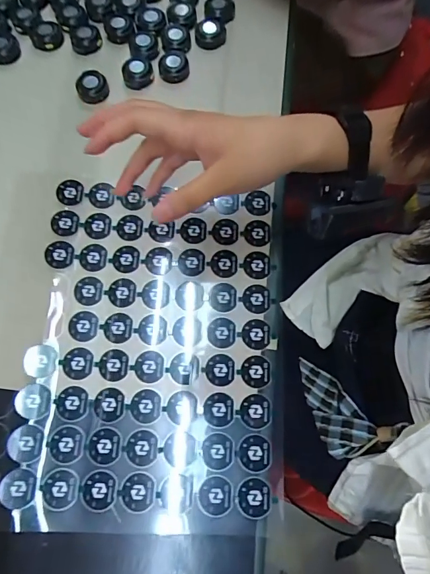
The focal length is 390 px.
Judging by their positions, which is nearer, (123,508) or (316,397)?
(123,508)

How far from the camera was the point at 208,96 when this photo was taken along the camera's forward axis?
460 millimetres

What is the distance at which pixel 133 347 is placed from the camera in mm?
307

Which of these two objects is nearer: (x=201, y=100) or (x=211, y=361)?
(x=211, y=361)

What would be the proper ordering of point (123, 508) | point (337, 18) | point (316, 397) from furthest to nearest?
point (337, 18)
point (316, 397)
point (123, 508)

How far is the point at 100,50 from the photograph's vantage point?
1.287 feet

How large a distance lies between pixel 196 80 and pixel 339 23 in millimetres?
228

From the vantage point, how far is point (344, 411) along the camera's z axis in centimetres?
39.1

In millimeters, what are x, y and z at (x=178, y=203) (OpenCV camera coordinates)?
(-23, -53, 249)

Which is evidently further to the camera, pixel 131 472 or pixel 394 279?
pixel 394 279

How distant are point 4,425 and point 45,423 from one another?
3.0cm

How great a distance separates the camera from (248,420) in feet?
0.96

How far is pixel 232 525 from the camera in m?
0.27

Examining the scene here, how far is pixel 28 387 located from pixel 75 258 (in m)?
0.11

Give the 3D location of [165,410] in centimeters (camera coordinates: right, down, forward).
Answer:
(-3.7, 9.2, 29.4)

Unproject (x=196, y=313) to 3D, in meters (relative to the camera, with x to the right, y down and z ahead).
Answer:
(-0.015, 0.021, 0.317)

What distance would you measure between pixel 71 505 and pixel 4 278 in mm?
180

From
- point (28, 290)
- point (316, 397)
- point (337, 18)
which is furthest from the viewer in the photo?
point (337, 18)

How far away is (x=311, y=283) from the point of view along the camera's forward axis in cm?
45.8

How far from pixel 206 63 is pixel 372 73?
1.196ft

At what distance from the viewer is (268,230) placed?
0.34 meters

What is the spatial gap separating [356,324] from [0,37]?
464 millimetres

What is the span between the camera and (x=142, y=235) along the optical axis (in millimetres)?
334
